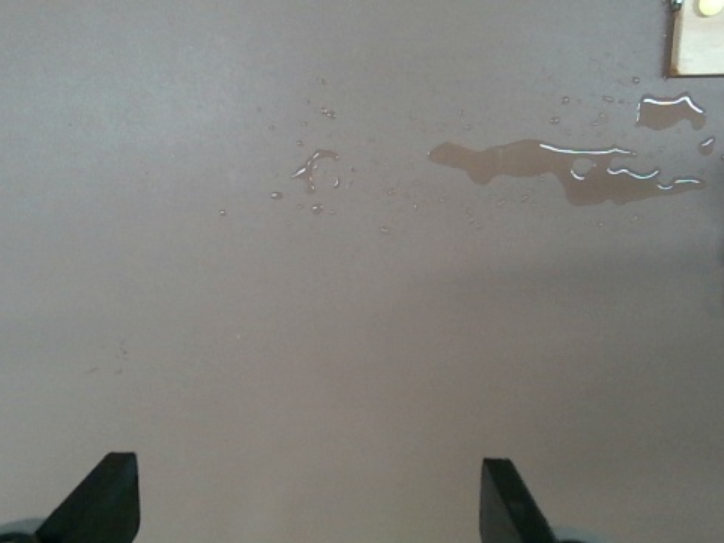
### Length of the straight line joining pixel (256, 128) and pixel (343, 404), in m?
about 0.307 m

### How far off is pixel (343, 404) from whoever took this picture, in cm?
about 64.0 cm

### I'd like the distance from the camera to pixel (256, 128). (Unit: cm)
about 57.0 cm

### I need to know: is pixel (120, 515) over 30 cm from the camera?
no

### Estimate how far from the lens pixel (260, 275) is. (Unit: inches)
about 23.8 in

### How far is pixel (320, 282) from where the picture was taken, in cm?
about 60.8 cm

